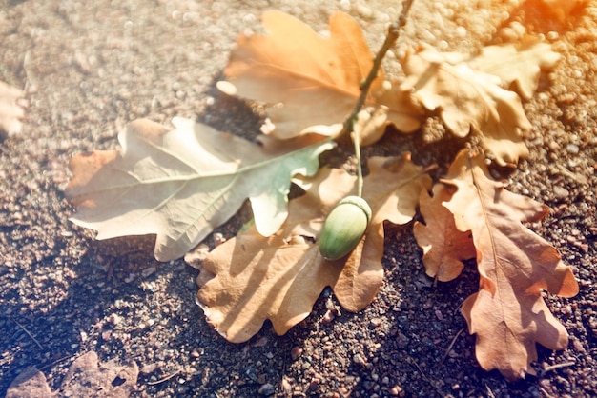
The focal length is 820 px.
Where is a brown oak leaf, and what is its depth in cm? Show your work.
Pixel: (298, 256)
Edge pixels: (209, 321), (426, 174)
Apparent size = √((426 - 209)² + (321 - 174)²) = 262 px
Actual size ≈ 9.5 cm
Depth = focal length · actual size / apparent size = 820 · 9.5 / 262 = 29.7 cm
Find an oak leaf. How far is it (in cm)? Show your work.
Pixel: (182, 183)
Edge pixels: (66, 192), (318, 168)
Apparent size = √((318 - 66)² + (192 - 168)²) = 253 px
Actual size ≈ 9.6 cm
Depth = focal length · actual size / apparent size = 820 · 9.6 / 253 = 31.1 cm
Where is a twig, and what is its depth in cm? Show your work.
Pixel: (451, 345)
Edge pixels: (440, 363), (463, 328)
Apparent size = √((463 - 440)² + (363 - 328)²) = 42 px
Actual size ≈ 1.5 cm
Depth = focal length · actual size / apparent size = 820 · 1.5 / 42 = 29.3 cm
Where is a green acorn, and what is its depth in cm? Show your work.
Pixel: (344, 228)
Edge pixels: (325, 258), (362, 198)
Apparent size = √((362 - 325)² + (258 - 198)²) = 70 px
Actual size ≈ 2.5 cm
Depth = focal length · actual size / apparent size = 820 · 2.5 / 70 = 29.3 cm
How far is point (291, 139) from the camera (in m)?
0.320
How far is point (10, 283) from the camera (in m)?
0.310
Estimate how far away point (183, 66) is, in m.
0.353
